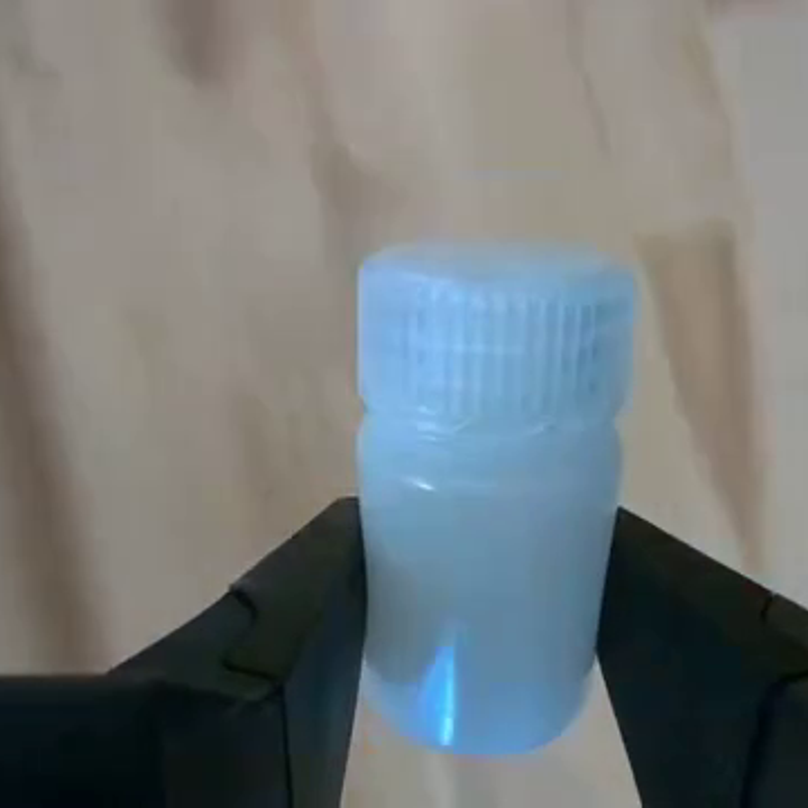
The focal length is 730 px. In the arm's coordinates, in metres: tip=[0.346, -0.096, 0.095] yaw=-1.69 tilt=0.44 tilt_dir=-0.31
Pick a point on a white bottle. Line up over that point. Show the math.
White bottle: at (494, 322)
Spot straight below the gripper: (489, 536)
Gap right in the image ≈ -0.006 m
Gap up in the image ≈ 0.025 m
Image right, in the arm's axes = (cos(yaw), sin(yaw)) = (cos(-1.69), sin(-1.69)) = (-0.119, -0.993)
Image up, in the arm's axes = (-sin(yaw), cos(yaw)) = (0.993, -0.119)
Move = gap right × image right + gap up × image up = -0.006 × (-0.119, -0.993) + 0.025 × (0.993, -0.119) = (0.026, 0.003) m
Target = tip + move = (0.346, -0.096) + (0.026, 0.003) = (0.372, -0.093) m
Distance to move = √(0.026² + 0.003²) = 0.026 m
Lined up before the move (within 0.02 m)? 0.026 ≥ 0.02, so no
